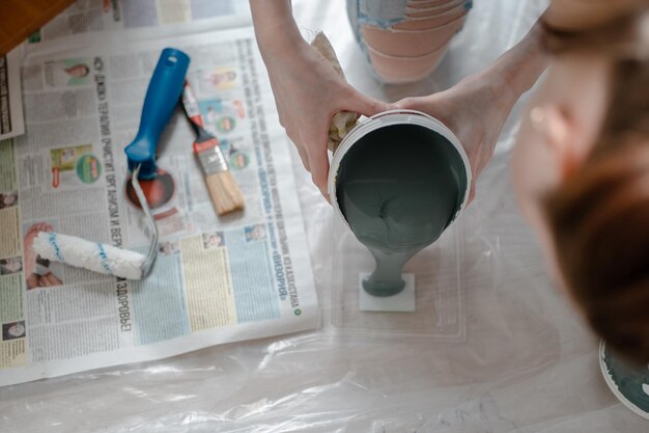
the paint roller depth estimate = 1.23 m.
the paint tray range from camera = 1.20 m.
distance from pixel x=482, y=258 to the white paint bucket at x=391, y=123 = 0.35 m.
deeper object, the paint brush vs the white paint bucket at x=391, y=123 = The paint brush.
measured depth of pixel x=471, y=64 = 1.31 m.
